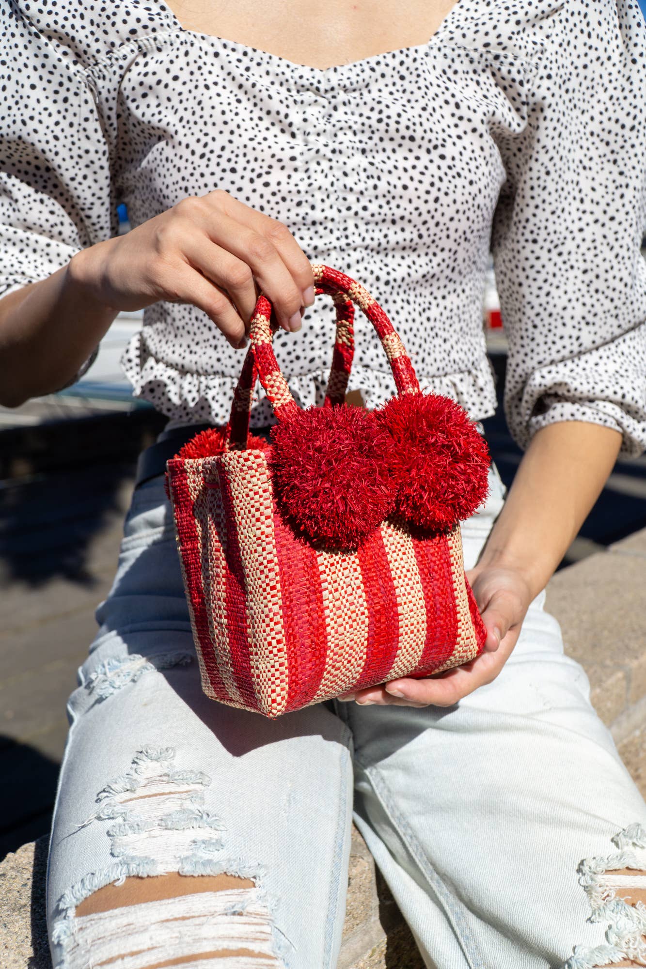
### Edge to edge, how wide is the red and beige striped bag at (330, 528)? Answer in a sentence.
That'd be about 17.5 cm.

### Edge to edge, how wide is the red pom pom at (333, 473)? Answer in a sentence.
It measures about 8.4 cm.

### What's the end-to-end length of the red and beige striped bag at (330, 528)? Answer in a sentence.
I'd put the red and beige striped bag at (330, 528) at 25.2 cm.

